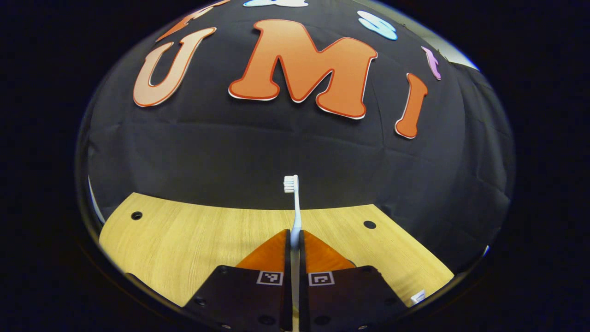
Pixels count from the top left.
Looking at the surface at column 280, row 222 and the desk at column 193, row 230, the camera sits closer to the desk at column 193, row 230.
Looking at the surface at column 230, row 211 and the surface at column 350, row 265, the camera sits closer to the surface at column 350, row 265.
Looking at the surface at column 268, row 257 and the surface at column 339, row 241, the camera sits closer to the surface at column 268, row 257.
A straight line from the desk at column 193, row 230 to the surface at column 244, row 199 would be 21.4 centimetres long.
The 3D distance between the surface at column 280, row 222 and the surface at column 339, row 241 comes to 20.8 centimetres.
